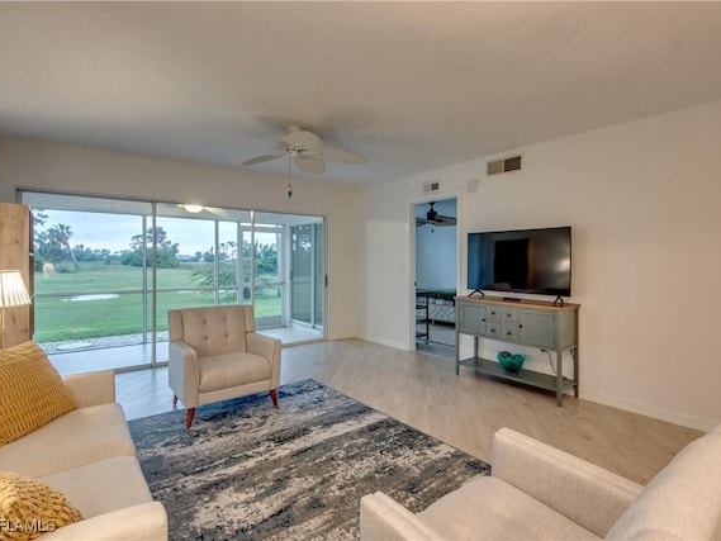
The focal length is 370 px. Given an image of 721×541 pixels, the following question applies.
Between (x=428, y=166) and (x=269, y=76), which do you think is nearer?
(x=269, y=76)

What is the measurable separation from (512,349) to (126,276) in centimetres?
475

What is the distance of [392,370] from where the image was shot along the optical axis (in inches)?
175

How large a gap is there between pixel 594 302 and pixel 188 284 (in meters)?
4.87

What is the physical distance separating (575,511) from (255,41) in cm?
265

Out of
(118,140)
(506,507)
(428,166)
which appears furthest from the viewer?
(428,166)

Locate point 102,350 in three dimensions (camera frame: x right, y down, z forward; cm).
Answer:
(-342, 106, 503)

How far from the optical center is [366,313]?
243 inches

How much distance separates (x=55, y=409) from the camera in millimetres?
1962

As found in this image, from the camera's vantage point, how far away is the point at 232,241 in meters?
5.43

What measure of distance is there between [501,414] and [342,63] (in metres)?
2.99

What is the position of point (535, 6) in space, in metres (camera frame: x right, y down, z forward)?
(0.85, -1.28, 1.77)

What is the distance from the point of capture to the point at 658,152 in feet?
9.85

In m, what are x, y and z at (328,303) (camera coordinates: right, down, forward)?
(-0.51, 0.54, 6.09)

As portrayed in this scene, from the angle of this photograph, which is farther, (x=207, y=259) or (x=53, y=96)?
(x=207, y=259)

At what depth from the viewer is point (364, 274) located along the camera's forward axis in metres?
6.28

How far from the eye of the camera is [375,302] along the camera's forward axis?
598 centimetres

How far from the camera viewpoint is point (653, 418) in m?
3.02

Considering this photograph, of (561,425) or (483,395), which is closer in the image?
(561,425)

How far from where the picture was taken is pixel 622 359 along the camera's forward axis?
10.6 ft

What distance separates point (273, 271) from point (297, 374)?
2306 millimetres

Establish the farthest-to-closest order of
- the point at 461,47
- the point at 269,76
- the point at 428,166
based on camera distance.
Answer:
1. the point at 428,166
2. the point at 269,76
3. the point at 461,47

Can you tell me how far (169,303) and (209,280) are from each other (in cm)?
60
